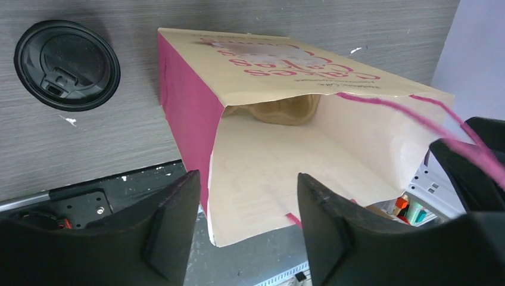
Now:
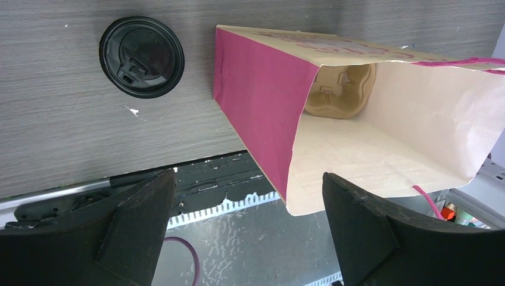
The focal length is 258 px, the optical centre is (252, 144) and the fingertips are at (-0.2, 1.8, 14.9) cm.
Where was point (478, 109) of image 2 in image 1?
[409, 126]
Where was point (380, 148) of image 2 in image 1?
[324, 159]
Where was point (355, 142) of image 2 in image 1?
[301, 153]
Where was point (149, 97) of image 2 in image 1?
[82, 109]
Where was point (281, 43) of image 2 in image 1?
[210, 61]
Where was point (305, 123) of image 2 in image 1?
[251, 133]
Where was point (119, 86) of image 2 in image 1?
[43, 98]
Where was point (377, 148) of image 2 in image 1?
[321, 158]
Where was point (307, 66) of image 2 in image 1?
[217, 101]
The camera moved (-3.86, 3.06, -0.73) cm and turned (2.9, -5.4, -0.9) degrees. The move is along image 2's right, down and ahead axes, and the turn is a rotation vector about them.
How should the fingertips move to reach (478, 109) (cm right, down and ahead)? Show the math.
Match in image 1: (409, 126)
Lens distortion: small
With the camera's turn undone = (409, 126) rotated by (-2.9, 5.4, 0.9) degrees = (444, 141)
Parallax in x = 444 - 478 = -34 px
Pixels from centre = 444 - 252 = 192 px
Depth = (focal length * move right - pixels from centre * move ahead) / parallax = (258 * (-3.86) - 192 * (-0.73)) / (-34) = (-995.88 - (-140.16)) / (-34) = -855.72 / (-34) = 25.2 cm
Right of the camera ≈ 22.4 cm
Down from the camera ≈ -3.5 cm
Offset = (right, down, depth) - fingertips = (22.4, -3.5, 25.2) - (-0.2, 1.8, 14.9) = (22.6, -5.3, 10.3) cm
Would the fingertips close on that exact spot? no
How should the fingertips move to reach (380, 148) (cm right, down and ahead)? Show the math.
Match in image 1: (324, 159)
Lens distortion: small
With the camera's turn undone = (324, 159) rotated by (-2.9, 5.4, 0.9) degrees = (351, 174)
Parallax in x = 351 - 380 = -29 px
Pixels from centre = 351 - 252 = 99 px
Depth = (focal length * move right - pixels from centre * move ahead) / parallax = (258 * (-3.86) - 99 * (-0.73)) / (-29) = (-995.88 - (-72.27)) / (-29) = -923.61 / (-29) = 31.8 cm
Right of the camera = (x - centre x) * depth / focal length = (380 - 252) * 31.8 / 258 = 15.8 cm
Down from the camera = (y - centre y) * depth / focal length = (148 - 144) * 31.8 / 258 = 0.5 cm
Offset = (right, down, depth) - fingertips = (15.8, 0.5, 31.8) - (-0.2, 1.8, 14.9) = (16.0, -1.3, 16.9) cm
Would the fingertips close on that exact spot? no
